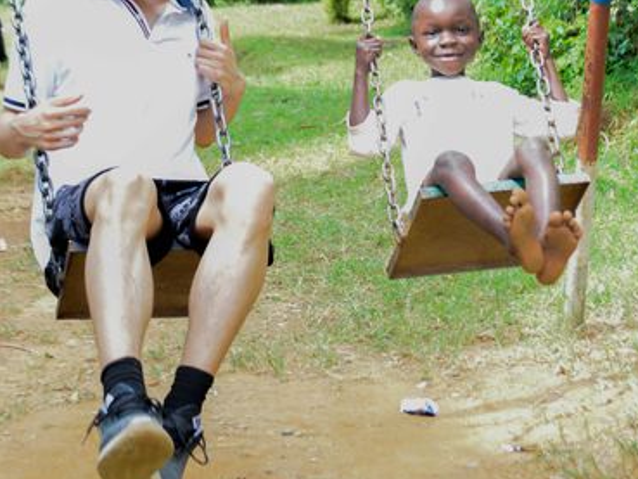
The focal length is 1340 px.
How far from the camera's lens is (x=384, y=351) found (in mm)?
5206

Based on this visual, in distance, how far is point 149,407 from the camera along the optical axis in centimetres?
288

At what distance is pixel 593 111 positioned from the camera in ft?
15.4

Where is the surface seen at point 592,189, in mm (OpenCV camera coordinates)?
(979, -178, 4762)

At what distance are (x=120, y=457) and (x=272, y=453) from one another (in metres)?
1.40

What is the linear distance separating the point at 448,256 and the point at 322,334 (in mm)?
1639

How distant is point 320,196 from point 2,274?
196 cm

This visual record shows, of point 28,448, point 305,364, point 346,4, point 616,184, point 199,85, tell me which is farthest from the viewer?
point 346,4

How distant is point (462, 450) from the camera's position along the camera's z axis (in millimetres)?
4114

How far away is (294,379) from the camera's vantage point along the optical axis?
4930 mm

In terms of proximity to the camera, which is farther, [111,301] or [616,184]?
[616,184]

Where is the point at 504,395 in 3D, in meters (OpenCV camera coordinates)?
(0.63, 0.53, 4.59)

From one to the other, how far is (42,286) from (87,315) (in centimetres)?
298

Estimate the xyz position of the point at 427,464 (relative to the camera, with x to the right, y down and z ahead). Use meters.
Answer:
(0.32, 0.66, 4.01)

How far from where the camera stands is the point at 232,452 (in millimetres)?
4208

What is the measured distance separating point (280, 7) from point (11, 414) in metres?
16.4

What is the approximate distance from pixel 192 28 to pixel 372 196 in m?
4.21

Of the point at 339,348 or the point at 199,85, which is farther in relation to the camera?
the point at 339,348

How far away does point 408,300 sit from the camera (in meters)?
5.81

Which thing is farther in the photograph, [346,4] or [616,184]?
[346,4]

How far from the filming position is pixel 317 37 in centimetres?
1628

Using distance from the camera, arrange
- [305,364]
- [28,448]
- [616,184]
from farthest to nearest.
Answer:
[616,184] > [305,364] > [28,448]

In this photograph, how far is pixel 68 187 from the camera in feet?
10.9
